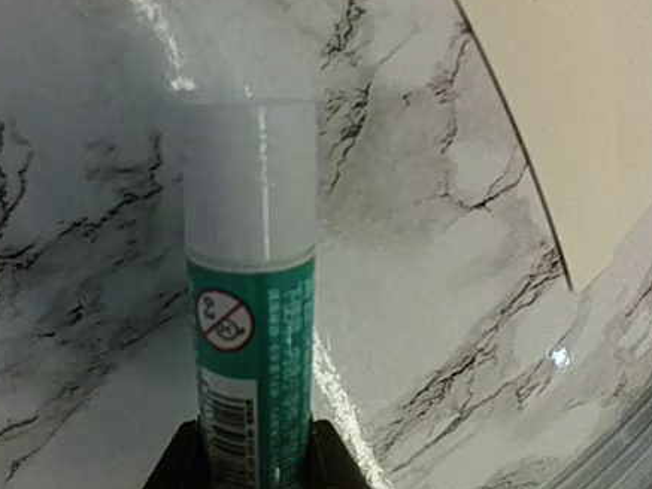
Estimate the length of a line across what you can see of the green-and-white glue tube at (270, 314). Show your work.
Actual size: about 1.7 cm
Opposite edges: (194, 314), (312, 314)
Size in the image = 312 - 194 = 118 px
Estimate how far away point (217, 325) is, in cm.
7.1
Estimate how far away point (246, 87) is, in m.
0.102
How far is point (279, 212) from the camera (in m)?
0.067
